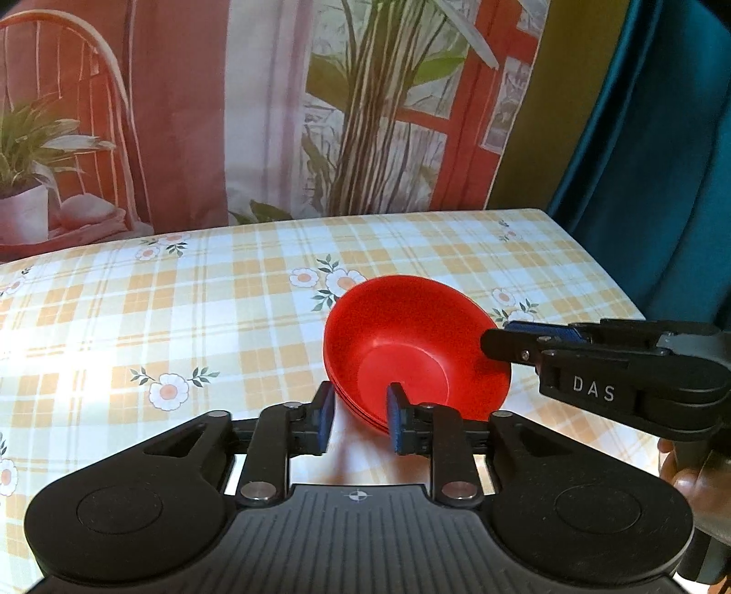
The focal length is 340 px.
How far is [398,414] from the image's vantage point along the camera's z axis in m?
0.109

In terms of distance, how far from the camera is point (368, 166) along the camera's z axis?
0.404 meters

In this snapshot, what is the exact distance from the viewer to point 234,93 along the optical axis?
0.291 meters

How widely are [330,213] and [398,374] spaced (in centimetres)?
29.5

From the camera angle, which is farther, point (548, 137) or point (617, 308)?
point (548, 137)

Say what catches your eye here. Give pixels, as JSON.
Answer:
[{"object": "teal curtain", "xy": [662, 160]}]

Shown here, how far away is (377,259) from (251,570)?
302mm

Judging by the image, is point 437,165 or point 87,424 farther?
point 437,165

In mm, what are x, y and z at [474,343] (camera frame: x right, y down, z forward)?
(73, 21, 209)

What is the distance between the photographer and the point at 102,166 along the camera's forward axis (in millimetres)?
289

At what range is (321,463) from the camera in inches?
7.34

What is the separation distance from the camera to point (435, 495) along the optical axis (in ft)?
0.194

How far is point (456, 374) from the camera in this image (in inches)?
8.41

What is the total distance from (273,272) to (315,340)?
0.082 metres

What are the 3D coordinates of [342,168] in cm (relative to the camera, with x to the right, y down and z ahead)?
(-2.2, -17.6, 39.7)

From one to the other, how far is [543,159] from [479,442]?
1.892 ft

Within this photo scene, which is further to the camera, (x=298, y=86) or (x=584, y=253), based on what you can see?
(x=584, y=253)

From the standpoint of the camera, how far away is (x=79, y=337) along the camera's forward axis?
8.19 inches
